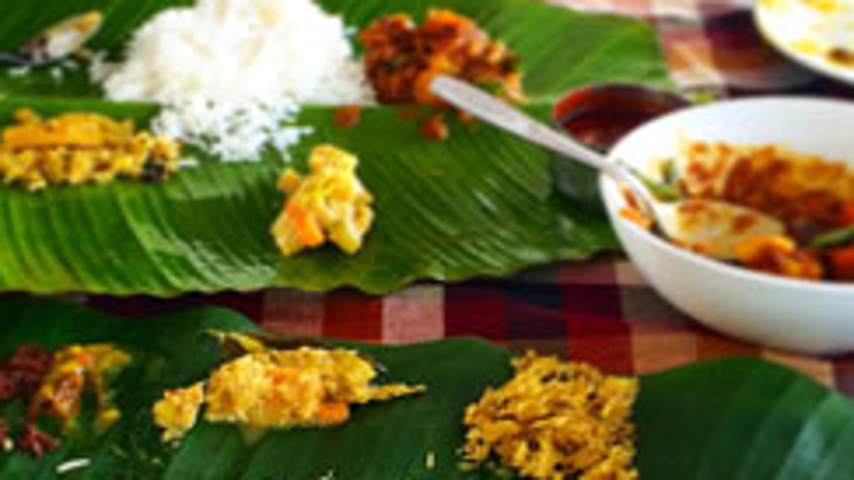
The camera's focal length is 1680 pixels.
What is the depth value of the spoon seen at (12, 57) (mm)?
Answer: The distance between the lens and the spoon seen at (12, 57) is 845 mm.
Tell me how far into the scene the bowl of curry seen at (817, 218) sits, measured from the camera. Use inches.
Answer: From the viewpoint of this photo, the bowl of curry seen at (817, 218) is 26.3 in away.
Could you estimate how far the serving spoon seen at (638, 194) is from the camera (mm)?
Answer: Seen from the camera, the serving spoon seen at (638, 194) lies at a depth of 671 mm.
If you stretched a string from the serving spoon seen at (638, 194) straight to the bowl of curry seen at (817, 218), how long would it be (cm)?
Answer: The direct distance between the serving spoon seen at (638, 194) and the bowl of curry seen at (817, 218) works out to 7.1 cm.
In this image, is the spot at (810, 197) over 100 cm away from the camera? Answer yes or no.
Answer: no
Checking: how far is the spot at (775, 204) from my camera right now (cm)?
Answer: In this image, the depth of the spot at (775, 204) is roughly 68.2 cm.
